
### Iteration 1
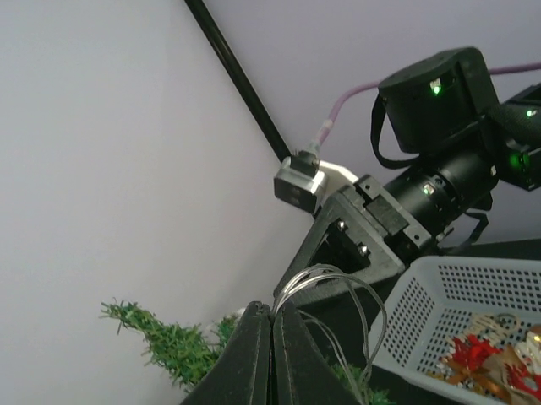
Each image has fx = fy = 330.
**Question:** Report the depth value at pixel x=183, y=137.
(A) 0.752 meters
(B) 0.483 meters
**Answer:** A

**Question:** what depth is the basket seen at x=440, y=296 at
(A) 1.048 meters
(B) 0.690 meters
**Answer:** B


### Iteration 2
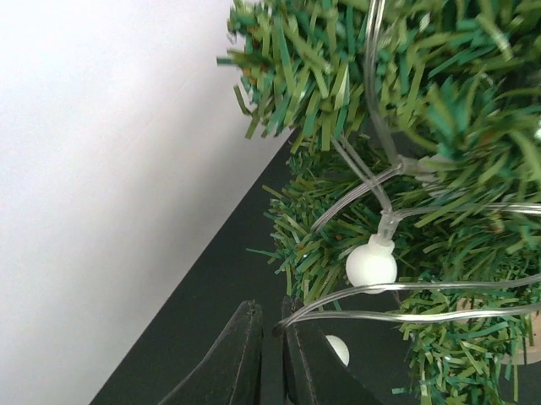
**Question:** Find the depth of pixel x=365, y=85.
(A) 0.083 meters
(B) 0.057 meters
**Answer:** A

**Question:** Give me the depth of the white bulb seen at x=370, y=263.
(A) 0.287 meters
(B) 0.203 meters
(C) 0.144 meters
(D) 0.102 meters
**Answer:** D

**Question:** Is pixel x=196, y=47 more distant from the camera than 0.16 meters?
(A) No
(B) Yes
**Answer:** B

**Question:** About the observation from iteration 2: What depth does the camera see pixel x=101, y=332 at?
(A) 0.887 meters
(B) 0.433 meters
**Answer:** B

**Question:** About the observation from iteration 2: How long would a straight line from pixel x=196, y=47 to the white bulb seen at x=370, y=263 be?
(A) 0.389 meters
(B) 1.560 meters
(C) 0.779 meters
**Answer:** A

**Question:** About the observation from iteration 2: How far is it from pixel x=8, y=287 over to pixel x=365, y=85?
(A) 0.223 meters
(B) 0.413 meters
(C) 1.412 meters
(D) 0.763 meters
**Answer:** B

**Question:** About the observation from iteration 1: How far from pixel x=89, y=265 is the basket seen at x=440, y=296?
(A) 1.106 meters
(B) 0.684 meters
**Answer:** B

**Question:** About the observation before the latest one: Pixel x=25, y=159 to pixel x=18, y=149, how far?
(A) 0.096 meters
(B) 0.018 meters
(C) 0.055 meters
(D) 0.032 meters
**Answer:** B

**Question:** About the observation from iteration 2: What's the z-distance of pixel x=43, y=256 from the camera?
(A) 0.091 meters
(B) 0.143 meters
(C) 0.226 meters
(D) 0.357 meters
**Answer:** D

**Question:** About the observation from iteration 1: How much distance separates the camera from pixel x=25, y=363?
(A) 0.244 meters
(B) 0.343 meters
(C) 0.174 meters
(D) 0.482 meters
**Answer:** D

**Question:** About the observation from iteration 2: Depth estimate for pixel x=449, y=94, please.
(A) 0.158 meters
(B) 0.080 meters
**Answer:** B

